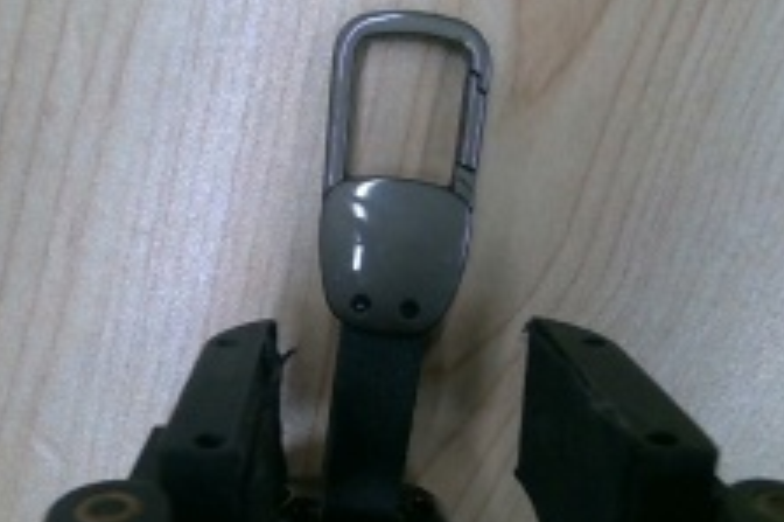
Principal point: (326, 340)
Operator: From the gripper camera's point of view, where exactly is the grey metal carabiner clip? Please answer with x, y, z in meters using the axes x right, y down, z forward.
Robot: (0.009, -0.016, 0.102)
